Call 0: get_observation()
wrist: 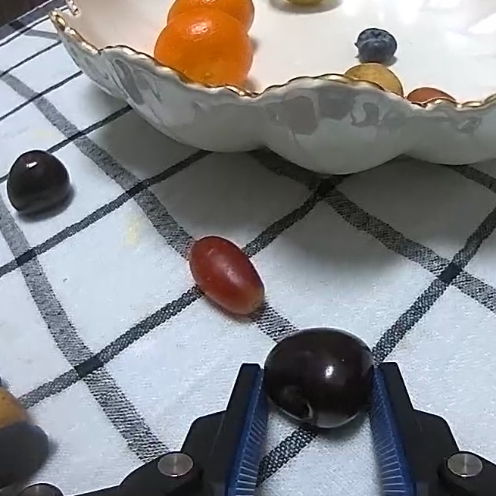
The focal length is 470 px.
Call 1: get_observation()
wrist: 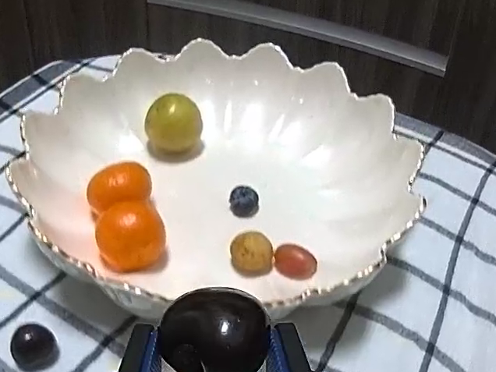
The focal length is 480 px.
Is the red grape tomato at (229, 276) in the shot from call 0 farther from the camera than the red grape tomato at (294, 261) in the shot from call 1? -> no
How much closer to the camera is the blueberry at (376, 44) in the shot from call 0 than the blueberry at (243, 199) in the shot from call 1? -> 121 mm
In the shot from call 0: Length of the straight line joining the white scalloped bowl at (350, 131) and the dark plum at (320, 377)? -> roughly 65 mm
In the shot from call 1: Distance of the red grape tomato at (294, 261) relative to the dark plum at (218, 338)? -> roughly 198 mm
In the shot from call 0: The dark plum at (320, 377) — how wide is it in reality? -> roughly 27 mm
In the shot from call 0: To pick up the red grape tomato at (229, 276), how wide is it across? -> roughly 18 mm
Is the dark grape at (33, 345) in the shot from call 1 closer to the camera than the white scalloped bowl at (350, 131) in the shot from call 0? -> no
